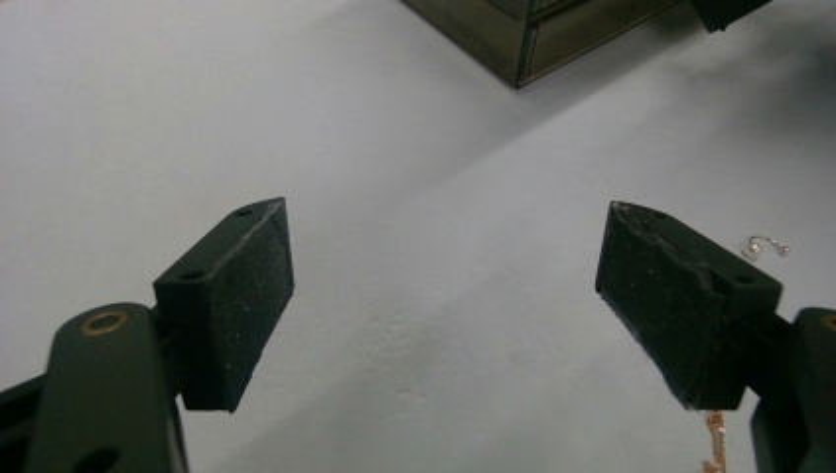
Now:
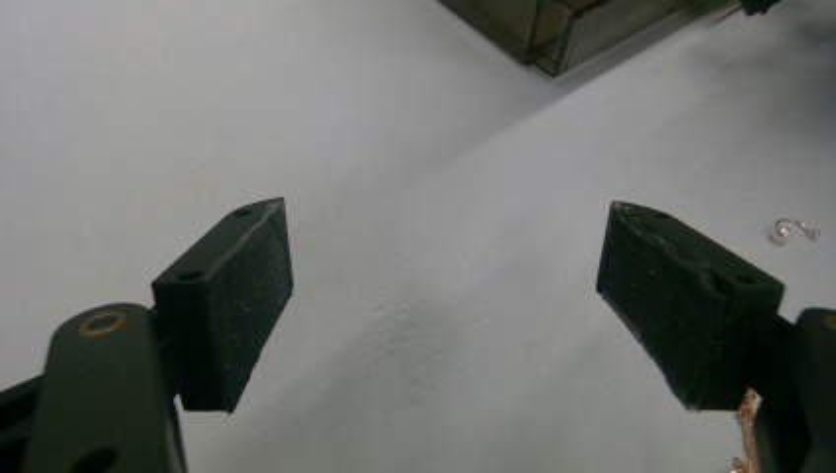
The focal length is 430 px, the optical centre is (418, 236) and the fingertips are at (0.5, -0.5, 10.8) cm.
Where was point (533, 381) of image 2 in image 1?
[518, 389]
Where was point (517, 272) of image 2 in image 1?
[504, 286]
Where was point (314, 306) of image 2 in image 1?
[313, 317]
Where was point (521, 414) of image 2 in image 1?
[506, 421]
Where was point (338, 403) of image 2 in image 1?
[333, 408]
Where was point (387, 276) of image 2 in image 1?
[381, 289]
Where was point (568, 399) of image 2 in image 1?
[552, 406]
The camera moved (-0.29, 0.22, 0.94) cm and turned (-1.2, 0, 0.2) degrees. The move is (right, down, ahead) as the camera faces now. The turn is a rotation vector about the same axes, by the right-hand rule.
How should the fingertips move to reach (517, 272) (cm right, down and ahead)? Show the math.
In image 1: (504, 286)
Lens distortion: small
Without the rotation = (504, 286) rotated by (1.2, 0, -0.2) degrees = (504, 277)
Shift in x = 504 - 517 = -13 px
Pixels from centre = 504 - 418 = 86 px
Depth = (focal length * move right - pixels from centre * move ahead) / shift = (430 * (-0.29) - 86 * 0.94) / (-13) = (-124.7 - 80.84) / (-13) = -205.54 / (-13) = 15.8 cm
Right of the camera = (x - centre x) * depth / focal length = (517 - 418) * 15.8 / 430 = 3.6 cm
Down from the camera = (y - centre y) * depth / focal length = (272 - 236) * 15.8 / 430 = 1.3 cm
Offset = (right, down, depth) - fingertips = (3.6, 1.3, 15.8) - (0.5, -0.5, 10.8) = (3.1, 1.8, 5.0) cm
If I closed now, would that point be between the fingertips? no
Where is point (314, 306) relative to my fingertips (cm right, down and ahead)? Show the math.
In image 1: (313, 317)
Lens distortion: small
Without the rotation = (313, 317) rotated by (1.2, 0, -0.2) degrees = (314, 308)
Shift in y = 308 - 306 = 2 px, too small to triangulate
Depth ~ 14.8 cm
Right of the camera = (x - centre x) * depth / focal length = (314 - 418) * 14.8 / 430 = -3.6 cm
Down from the camera = (y - centre y) * depth / focal length = (306 - 236) * 14.8 / 430 = 2.4 cm
Offset = (right, down, depth) - fingertips = (-3.6, 2.4, 14.8) - (0.5, -0.5, 10.8) = (-4.1, 2.9, 4.0) cm
If I closed now, would that point be between the fingertips? no
